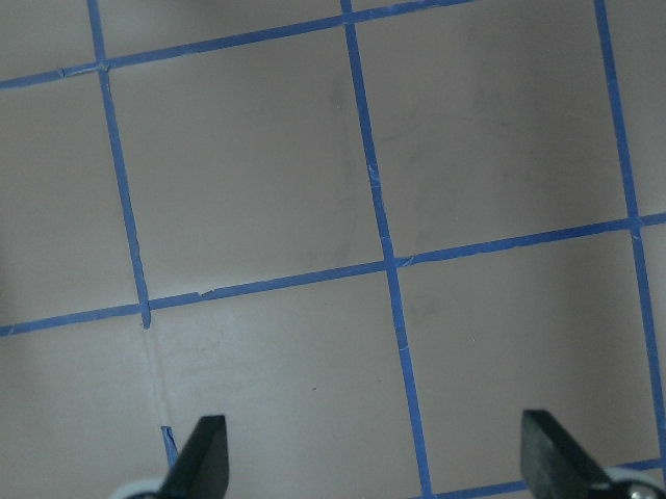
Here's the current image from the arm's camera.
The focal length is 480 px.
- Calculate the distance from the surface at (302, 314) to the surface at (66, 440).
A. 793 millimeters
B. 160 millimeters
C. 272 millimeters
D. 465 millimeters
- C.
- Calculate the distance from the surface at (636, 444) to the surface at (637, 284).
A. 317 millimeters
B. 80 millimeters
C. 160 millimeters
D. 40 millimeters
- C.
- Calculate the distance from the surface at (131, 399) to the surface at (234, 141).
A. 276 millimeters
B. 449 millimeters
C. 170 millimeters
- A.
